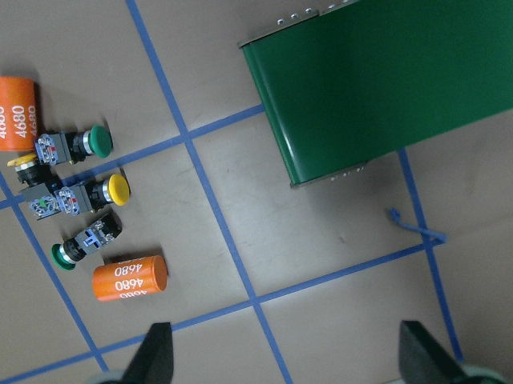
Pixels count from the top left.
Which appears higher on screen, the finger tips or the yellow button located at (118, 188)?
The yellow button located at (118, 188)
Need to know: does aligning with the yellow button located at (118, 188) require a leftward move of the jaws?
Yes
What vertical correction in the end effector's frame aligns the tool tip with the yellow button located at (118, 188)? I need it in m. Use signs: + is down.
-0.035
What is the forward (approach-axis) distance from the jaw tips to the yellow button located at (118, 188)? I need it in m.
0.273
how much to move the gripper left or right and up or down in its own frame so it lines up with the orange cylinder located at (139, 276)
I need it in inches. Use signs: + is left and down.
(6.0, 2.7)
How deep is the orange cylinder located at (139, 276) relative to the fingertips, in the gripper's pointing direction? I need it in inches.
10.6
